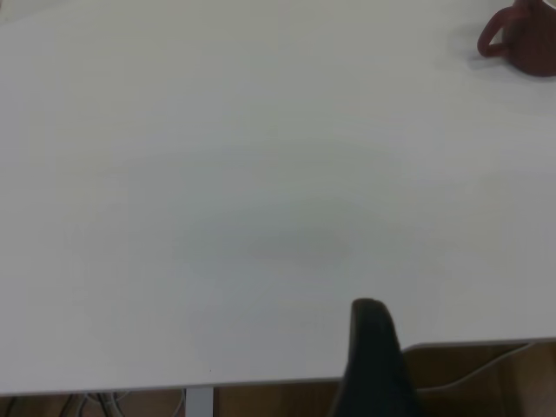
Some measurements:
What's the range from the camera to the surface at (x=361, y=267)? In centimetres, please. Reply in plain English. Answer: 49.7 centimeters from the camera.
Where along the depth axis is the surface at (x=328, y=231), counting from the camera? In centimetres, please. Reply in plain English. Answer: Approximately 51.4 centimeters.
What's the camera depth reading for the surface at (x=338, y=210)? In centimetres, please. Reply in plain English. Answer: About 52.3 centimeters from the camera.
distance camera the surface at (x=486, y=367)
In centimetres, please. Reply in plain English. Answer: That's 134.5 centimeters.
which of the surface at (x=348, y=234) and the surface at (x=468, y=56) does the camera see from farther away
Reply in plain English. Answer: That's the surface at (x=468, y=56).
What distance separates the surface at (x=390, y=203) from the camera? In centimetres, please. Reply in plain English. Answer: 52.3 centimeters or so.
